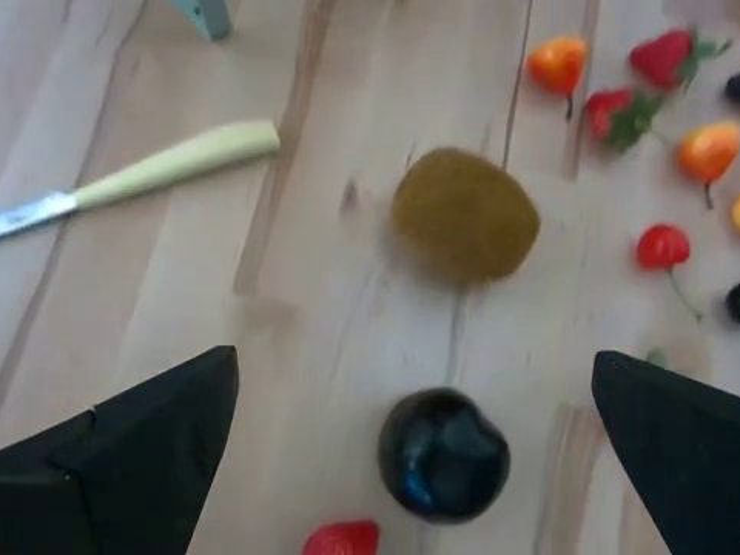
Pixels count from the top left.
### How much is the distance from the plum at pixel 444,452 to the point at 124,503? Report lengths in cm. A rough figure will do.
The plum at pixel 444,452 and the point at 124,503 are 15 centimetres apart.

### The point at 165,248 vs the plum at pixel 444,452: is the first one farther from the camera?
yes

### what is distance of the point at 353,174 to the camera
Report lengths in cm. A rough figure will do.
Measured from the camera, the point at 353,174 is 28 centimetres away.

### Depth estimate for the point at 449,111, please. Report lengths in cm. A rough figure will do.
By my estimate, the point at 449,111 is 29 centimetres from the camera.

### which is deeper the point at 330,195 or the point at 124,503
For the point at 330,195 versus the point at 124,503, the deeper object is the point at 330,195.

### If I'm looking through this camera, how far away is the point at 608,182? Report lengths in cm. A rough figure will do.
The point at 608,182 sits 29 centimetres from the camera.

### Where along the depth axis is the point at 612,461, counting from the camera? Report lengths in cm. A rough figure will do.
The distance from the camera to the point at 612,461 is 25 centimetres.

